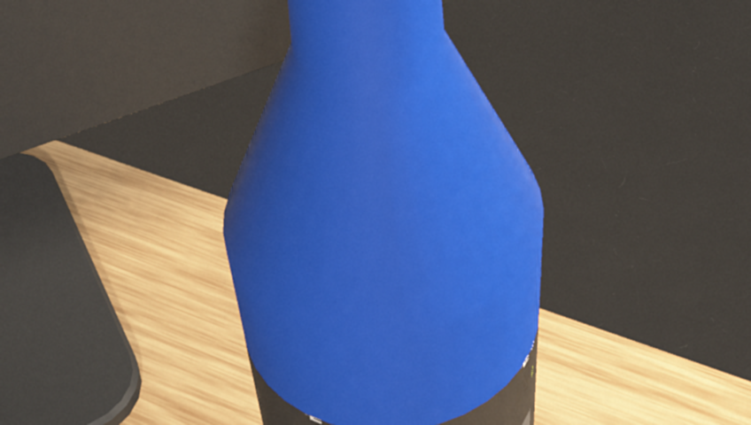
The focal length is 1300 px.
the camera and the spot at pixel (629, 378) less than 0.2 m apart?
Nope.
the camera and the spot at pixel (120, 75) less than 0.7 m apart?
Yep.
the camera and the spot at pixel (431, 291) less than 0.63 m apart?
Yep.
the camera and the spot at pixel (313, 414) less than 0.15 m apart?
Nope.
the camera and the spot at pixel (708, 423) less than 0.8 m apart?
Yep.
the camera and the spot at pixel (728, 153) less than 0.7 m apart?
Nope.
